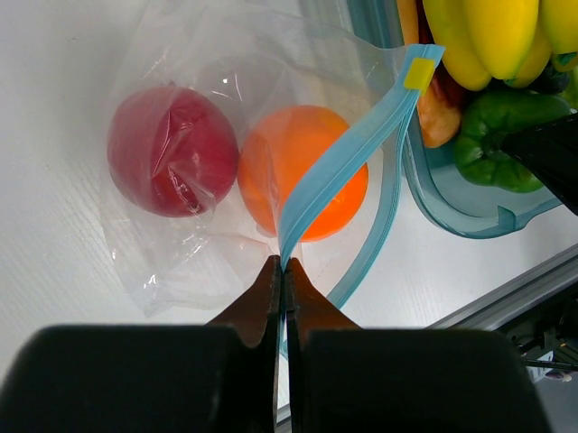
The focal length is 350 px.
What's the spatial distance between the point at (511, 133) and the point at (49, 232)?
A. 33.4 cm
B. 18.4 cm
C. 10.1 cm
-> A
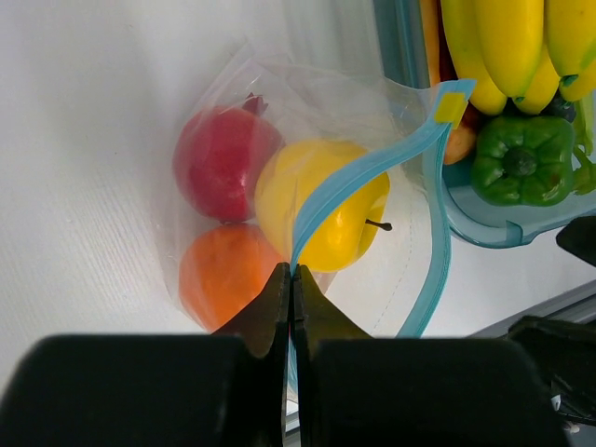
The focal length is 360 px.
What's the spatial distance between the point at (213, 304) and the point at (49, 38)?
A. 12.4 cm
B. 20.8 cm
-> B
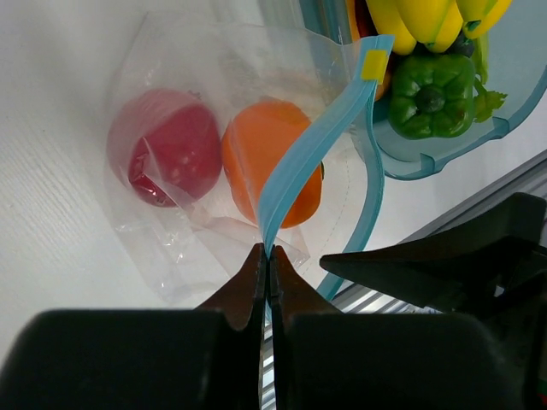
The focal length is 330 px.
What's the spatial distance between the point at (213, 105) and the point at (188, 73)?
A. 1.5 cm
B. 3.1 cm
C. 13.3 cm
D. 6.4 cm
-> B
